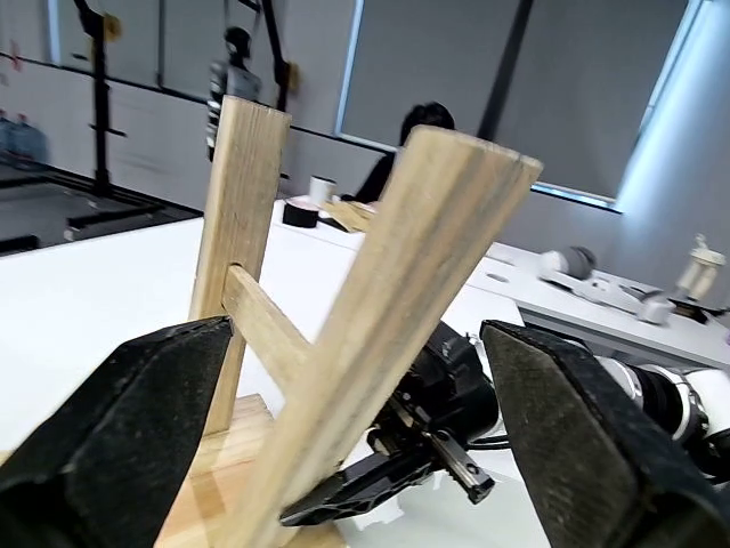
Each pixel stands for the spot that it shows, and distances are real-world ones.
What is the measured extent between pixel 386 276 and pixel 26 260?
0.535 meters

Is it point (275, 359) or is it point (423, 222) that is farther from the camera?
point (275, 359)

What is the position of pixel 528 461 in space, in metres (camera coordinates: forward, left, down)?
(0.074, -0.035, 0.035)

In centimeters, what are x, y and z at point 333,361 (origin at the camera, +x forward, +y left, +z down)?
(12.5, 1.1, 2.3)

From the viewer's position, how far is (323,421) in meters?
0.136

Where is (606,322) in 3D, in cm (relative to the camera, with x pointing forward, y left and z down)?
(79.1, -54.9, 5.4)

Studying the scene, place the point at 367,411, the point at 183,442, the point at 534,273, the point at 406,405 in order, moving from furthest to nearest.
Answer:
the point at 534,273 > the point at 406,405 > the point at 367,411 > the point at 183,442

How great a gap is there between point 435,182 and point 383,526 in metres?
0.245

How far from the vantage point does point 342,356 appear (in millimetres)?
123

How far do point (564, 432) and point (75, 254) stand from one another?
0.604 meters

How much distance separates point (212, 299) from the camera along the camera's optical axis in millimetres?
207

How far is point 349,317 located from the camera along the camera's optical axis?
119 millimetres

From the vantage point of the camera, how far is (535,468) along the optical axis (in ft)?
0.233

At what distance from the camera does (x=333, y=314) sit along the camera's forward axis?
0.411 ft

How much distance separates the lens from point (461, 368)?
0.200 metres

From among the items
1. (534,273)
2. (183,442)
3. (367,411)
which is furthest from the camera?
(534,273)

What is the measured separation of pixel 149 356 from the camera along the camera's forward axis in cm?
6.5

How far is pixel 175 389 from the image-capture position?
7.1 cm

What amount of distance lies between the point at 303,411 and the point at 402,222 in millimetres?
82

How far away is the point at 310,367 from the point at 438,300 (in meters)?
0.054

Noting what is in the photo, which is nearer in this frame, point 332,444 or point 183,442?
point 183,442

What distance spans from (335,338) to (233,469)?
17.8 centimetres

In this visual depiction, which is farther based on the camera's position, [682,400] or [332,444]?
[682,400]
